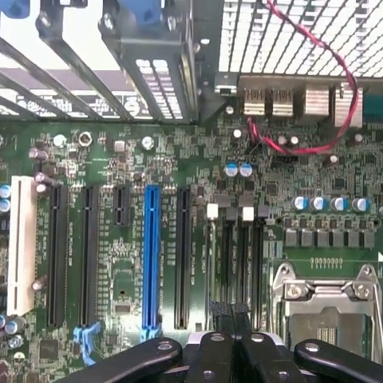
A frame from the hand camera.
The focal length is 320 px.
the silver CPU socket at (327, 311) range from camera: 200 millimetres
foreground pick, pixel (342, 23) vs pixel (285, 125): Pixel (342, 23)
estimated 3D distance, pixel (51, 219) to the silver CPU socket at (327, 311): 190 millimetres
